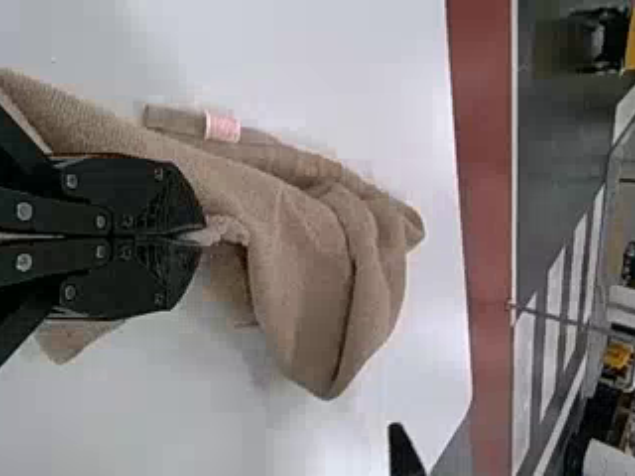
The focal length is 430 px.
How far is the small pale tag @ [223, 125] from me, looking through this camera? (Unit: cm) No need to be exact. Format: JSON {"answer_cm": 31}
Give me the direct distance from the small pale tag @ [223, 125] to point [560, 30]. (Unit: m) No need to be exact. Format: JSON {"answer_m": 3.91}
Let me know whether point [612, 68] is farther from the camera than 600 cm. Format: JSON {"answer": false}
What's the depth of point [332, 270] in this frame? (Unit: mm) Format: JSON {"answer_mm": 367}
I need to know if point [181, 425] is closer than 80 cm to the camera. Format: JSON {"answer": true}
